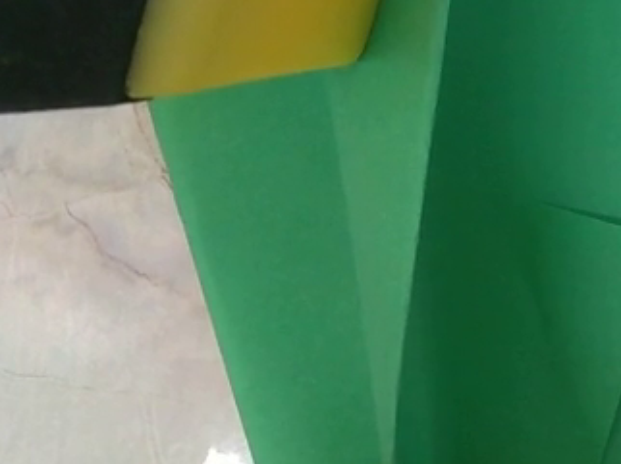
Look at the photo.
The depth at pixel x=184, y=387 is 119 millimetres.
Pixel x=481, y=386 has a depth from the camera of 95 millimetres.
The depth offset of pixel x=182, y=287 relative to pixel x=567, y=445 is 34 millimetres.
In the real scene, pixel x=602, y=251 and pixel x=182, y=287 are separated by 65 millimetres, point to point.
